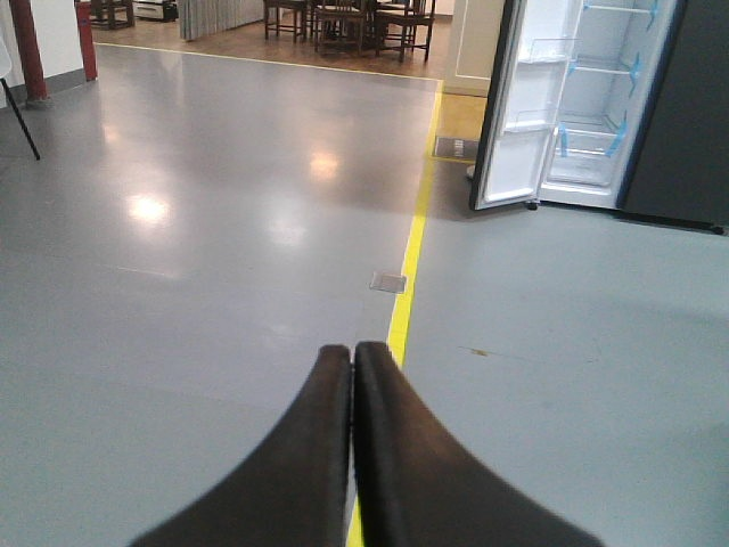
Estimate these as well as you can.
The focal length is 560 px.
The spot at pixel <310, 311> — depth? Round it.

6 feet

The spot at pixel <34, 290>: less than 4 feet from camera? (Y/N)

N

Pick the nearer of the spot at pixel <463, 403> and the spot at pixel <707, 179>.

the spot at pixel <463, 403>

